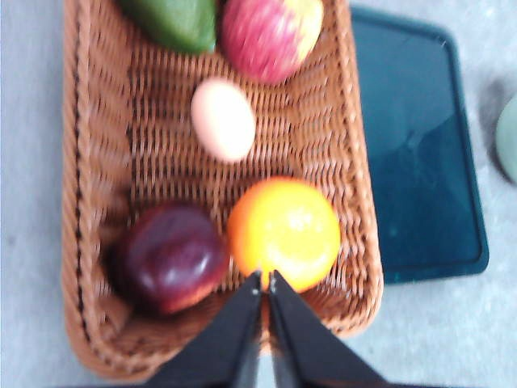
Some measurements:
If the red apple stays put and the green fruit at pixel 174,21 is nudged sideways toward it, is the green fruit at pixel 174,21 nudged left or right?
Right.
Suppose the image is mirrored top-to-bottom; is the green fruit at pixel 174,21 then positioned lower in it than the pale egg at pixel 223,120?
Yes.
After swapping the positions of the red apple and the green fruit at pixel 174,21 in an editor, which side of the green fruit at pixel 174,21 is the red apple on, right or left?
Left.
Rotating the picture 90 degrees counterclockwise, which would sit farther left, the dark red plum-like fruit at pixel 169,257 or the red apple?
The red apple.
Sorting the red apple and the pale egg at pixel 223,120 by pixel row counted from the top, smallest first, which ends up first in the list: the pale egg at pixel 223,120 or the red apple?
The red apple.
